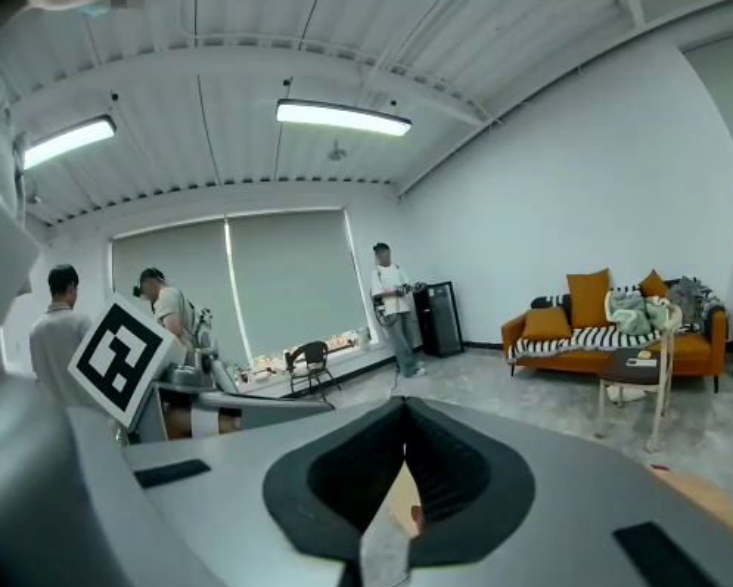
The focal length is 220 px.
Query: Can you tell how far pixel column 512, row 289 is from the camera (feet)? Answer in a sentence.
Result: I'd say 7.1 ft.
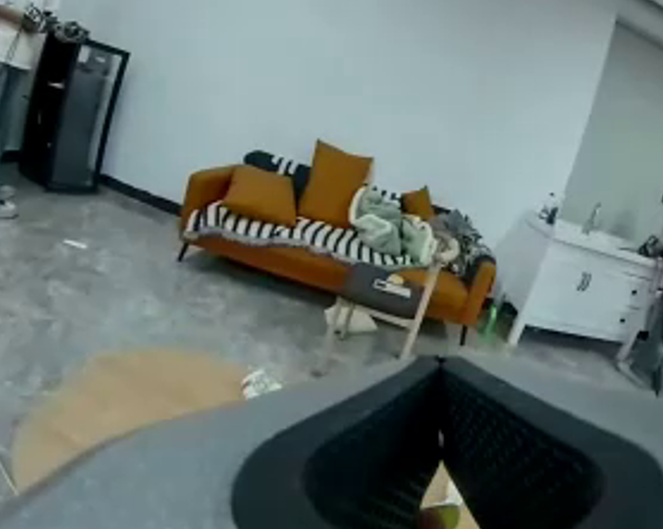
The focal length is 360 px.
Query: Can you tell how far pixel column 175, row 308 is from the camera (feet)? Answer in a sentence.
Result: I'd say 5.7 ft.
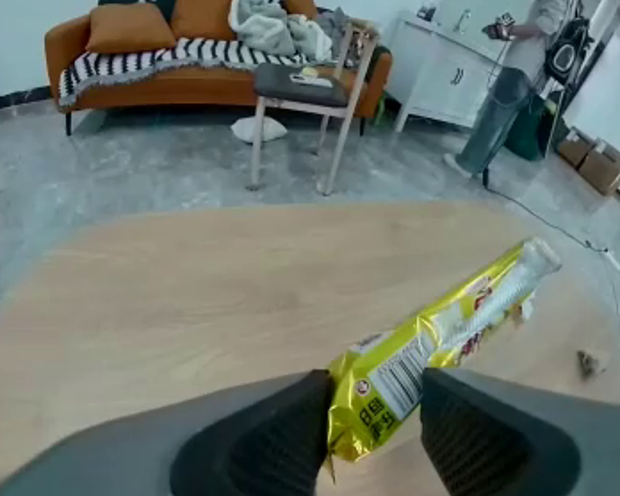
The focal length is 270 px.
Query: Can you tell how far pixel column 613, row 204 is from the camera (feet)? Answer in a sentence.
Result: I'd say 7.9 ft.
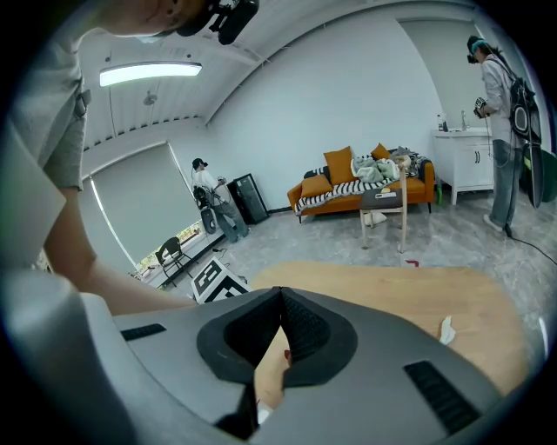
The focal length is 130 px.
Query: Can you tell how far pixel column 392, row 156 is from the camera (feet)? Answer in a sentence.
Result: I'd say 3.9 ft.
